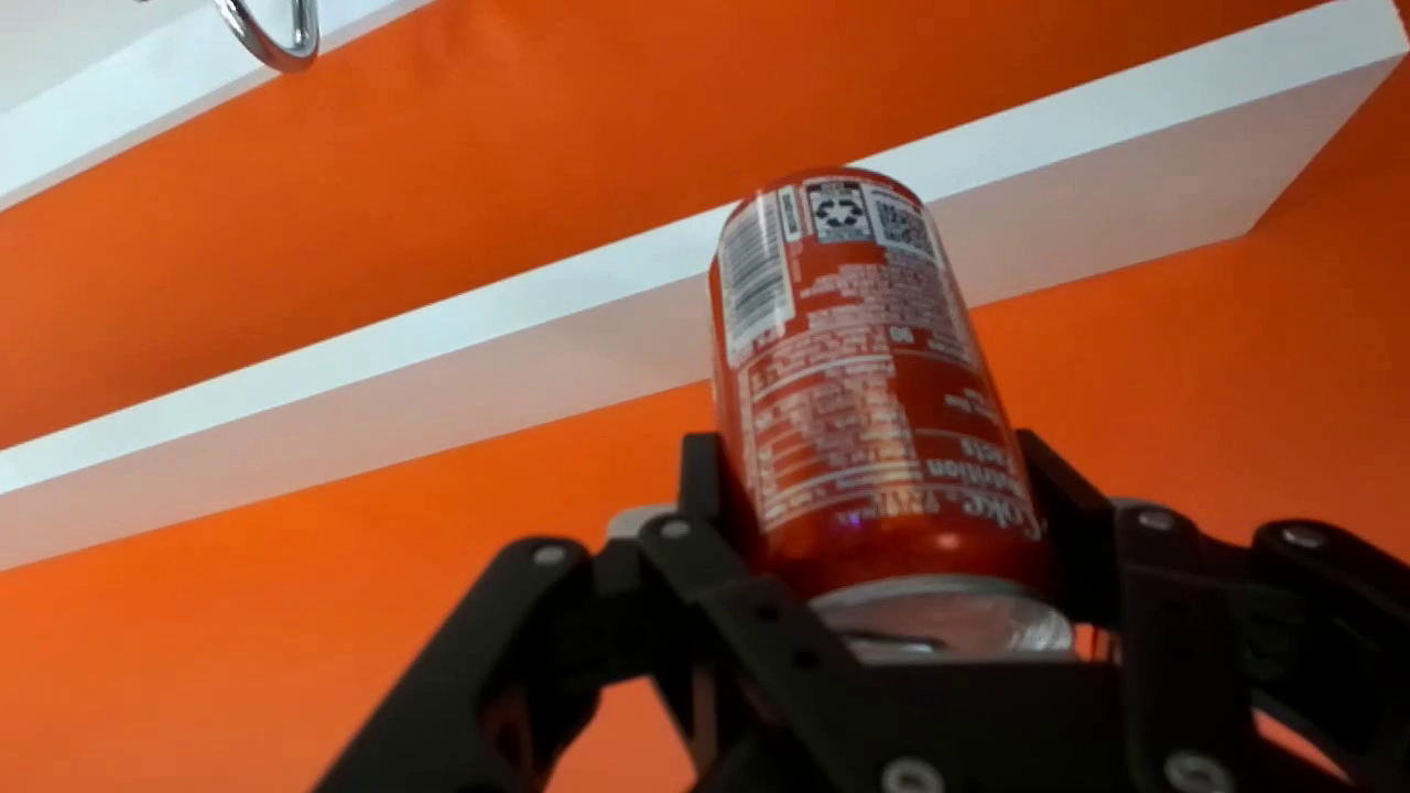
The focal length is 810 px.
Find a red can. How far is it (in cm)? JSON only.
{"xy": [893, 524], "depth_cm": 11.9}
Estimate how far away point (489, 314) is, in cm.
36.9
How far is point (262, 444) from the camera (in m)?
0.482
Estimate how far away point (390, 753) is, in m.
0.083
